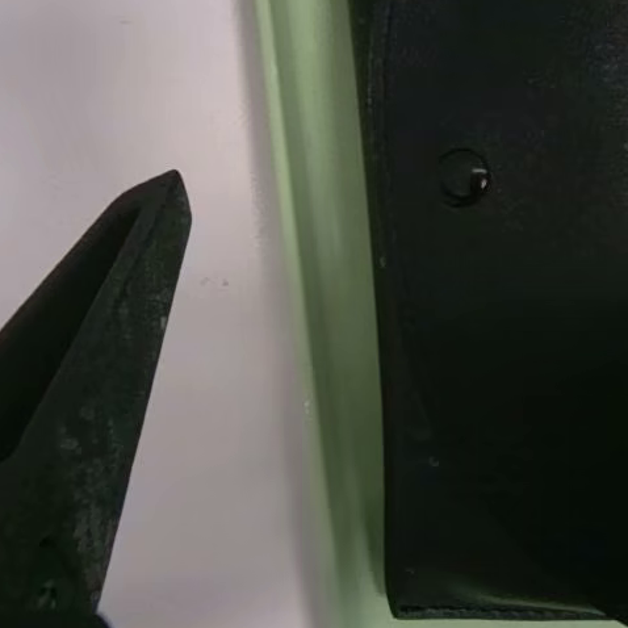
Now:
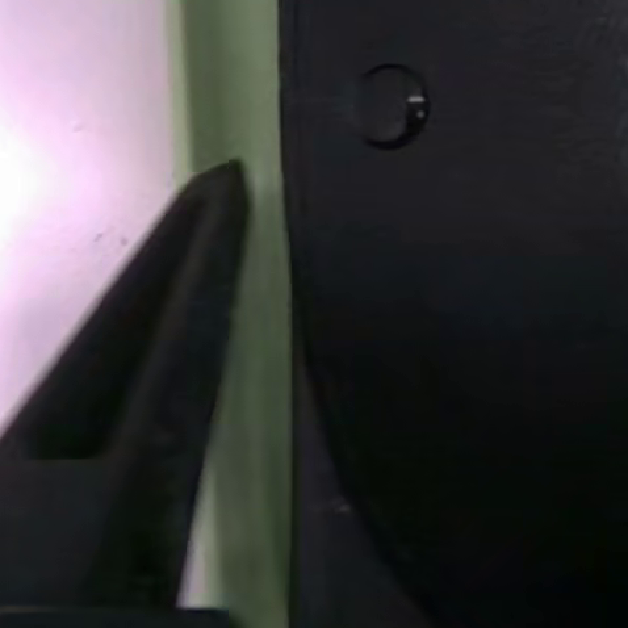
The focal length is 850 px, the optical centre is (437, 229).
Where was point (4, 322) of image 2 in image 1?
hidden
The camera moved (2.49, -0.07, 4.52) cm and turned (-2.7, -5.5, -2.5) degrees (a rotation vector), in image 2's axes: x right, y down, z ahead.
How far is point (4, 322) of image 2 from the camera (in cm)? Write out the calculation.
Match in image 1: hidden, so can't triangulate
Depth by eye ≈ 14.1 cm
